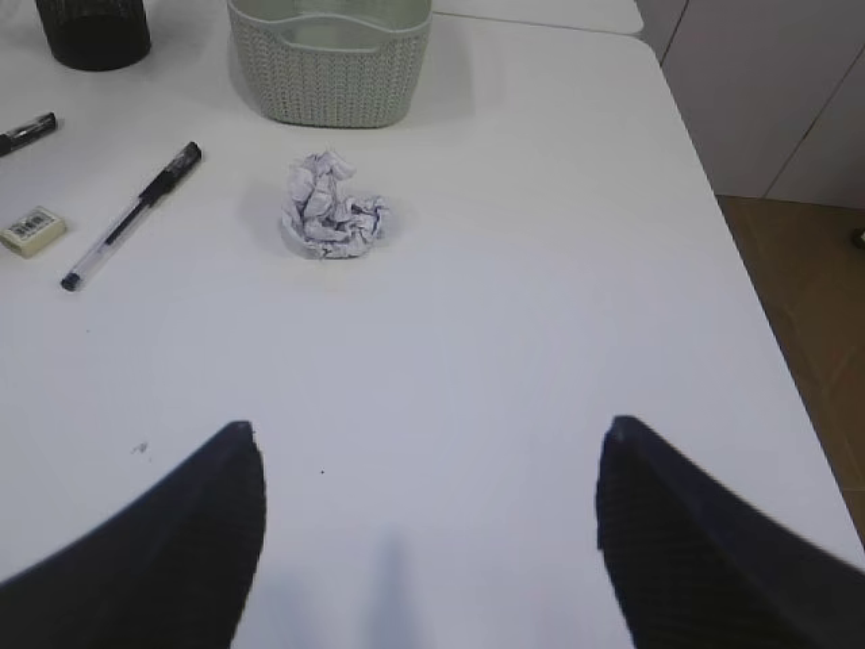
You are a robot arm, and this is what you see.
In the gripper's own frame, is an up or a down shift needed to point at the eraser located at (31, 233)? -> down
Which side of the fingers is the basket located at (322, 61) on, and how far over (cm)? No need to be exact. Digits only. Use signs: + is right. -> -7
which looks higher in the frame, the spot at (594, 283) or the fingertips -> The spot at (594, 283)
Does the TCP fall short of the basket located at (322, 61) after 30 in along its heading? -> No
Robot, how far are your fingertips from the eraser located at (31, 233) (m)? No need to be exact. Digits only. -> 0.40
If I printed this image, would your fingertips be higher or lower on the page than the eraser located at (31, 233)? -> Lower
